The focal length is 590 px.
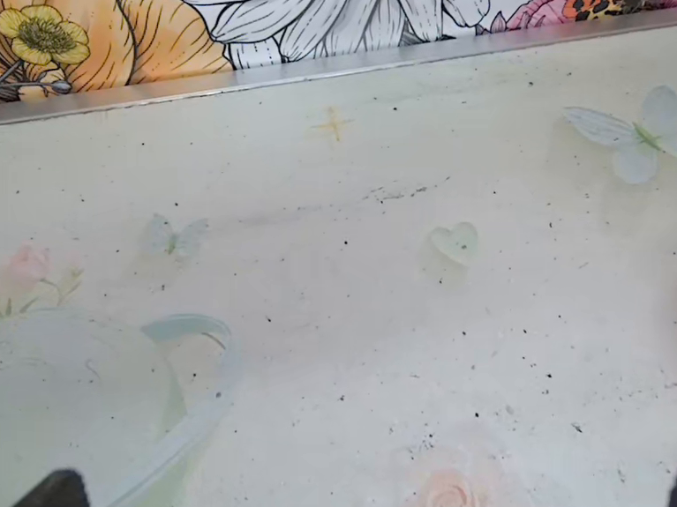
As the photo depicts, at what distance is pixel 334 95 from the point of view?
49.0 cm

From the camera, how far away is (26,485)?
0.354 metres

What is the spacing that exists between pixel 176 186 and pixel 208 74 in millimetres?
131

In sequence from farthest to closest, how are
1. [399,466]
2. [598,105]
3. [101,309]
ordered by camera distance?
[598,105], [101,309], [399,466]

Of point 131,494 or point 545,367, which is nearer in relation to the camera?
point 131,494

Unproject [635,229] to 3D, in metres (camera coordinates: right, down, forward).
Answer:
(0.215, -0.017, 0.416)

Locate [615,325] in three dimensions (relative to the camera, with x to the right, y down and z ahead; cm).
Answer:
(18.0, 4.2, 38.2)

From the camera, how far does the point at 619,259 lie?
40.5 centimetres

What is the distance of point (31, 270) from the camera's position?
0.418 metres

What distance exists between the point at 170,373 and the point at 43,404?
71mm

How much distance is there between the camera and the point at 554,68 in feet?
1.637

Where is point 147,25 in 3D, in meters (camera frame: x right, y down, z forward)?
(-0.154, -0.176, 0.479)

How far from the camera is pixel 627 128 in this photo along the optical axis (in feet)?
1.520

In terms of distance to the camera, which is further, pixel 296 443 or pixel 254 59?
pixel 254 59

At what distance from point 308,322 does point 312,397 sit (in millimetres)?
45

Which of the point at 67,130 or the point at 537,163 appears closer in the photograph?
the point at 537,163

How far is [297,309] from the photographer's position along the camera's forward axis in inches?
15.62

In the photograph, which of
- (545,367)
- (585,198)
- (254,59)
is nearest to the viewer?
(545,367)

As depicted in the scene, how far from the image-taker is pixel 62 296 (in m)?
0.408

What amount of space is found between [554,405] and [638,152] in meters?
0.212

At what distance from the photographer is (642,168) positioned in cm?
44.3

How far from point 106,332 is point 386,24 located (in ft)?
1.077

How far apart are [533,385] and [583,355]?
39 millimetres
